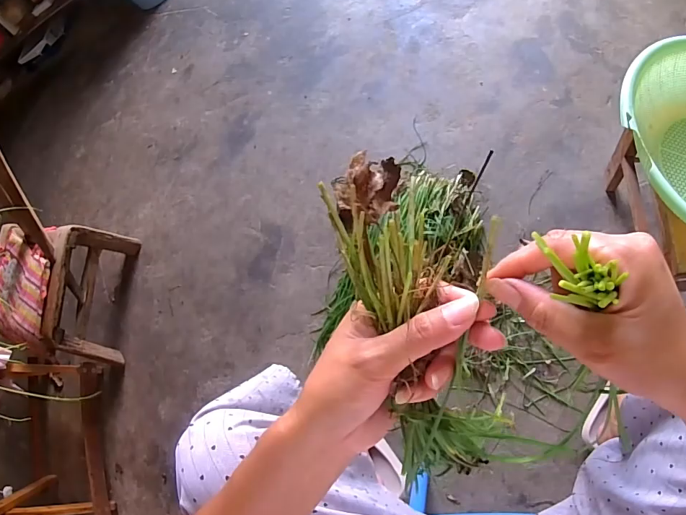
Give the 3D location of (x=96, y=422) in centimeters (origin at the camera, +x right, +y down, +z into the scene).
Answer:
(-68.1, 40.7, 100.1)

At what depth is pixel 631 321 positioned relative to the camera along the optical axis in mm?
169

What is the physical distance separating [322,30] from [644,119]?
86.0 centimetres

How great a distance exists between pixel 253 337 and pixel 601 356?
85.7 centimetres

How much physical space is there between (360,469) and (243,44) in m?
1.170

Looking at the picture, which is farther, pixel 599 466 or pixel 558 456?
pixel 558 456

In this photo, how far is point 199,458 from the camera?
345mm

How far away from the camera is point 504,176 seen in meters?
0.853

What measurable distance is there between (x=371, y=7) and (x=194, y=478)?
1140 millimetres

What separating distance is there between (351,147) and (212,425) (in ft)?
2.427

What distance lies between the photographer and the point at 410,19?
1.019 meters

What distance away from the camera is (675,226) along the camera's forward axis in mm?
471

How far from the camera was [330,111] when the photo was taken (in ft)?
3.349

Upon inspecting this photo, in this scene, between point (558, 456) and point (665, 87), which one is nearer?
point (665, 87)

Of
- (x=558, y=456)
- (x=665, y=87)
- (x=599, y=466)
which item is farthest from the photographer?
(x=558, y=456)

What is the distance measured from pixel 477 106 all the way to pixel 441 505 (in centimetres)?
84.0

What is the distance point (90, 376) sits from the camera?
1.024m

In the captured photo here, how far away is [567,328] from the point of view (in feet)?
0.610

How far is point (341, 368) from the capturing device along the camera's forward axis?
0.747 ft

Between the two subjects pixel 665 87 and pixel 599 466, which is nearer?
pixel 599 466

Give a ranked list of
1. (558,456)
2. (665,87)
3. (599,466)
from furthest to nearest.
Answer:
(558,456) > (665,87) > (599,466)

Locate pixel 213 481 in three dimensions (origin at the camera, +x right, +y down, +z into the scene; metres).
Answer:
(-0.117, 0.183, 0.332)

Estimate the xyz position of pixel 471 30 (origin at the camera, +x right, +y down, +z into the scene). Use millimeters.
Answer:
(289, -565, 961)
